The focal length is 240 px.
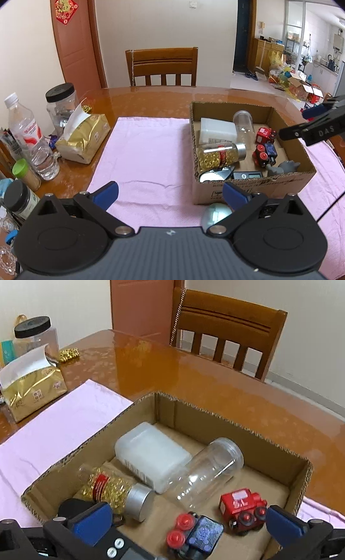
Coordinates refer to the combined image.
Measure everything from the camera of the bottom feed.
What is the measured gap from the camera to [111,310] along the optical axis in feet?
4.886

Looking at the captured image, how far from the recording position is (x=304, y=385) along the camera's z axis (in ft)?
6.077

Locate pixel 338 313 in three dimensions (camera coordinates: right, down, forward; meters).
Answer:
(1.199, -0.853, 1.345)

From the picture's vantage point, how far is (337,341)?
1.463 metres

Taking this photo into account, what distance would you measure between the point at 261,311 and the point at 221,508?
638 millimetres

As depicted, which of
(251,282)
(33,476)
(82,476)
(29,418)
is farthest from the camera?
(251,282)

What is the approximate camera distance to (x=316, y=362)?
167.3 centimetres

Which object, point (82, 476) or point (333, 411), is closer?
point (82, 476)

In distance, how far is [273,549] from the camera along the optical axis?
0.191 m

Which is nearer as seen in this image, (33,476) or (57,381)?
(33,476)

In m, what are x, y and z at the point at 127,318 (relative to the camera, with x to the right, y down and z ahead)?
(-0.357, -0.795, 1.729)

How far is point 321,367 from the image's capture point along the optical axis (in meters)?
1.665

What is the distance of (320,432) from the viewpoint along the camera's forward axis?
0.414 m

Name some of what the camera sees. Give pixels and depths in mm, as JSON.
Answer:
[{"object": "cardboard box", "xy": [301, 483], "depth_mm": 250}, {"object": "red train", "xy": [241, 508], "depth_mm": 248}, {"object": "blue toy train", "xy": [195, 535], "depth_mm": 220}]

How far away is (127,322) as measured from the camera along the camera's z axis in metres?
1.746

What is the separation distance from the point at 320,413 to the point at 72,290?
1.376 metres

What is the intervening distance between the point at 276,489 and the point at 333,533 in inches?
9.82
